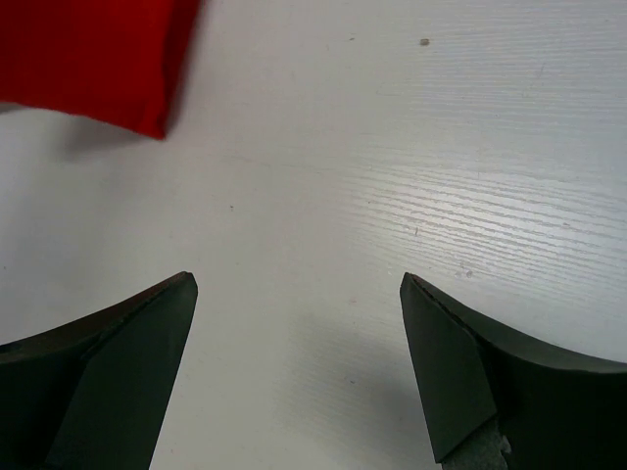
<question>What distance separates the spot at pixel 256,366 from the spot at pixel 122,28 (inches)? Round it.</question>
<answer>12 inches</answer>
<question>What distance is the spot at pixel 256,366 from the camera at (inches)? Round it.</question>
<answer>11 inches</answer>
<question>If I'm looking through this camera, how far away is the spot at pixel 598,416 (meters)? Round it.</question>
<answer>0.05 meters</answer>
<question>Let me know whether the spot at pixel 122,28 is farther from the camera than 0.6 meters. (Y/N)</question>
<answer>N</answer>
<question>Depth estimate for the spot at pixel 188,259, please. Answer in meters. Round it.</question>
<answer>0.33 meters</answer>
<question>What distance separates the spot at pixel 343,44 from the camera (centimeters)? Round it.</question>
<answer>28 centimeters</answer>
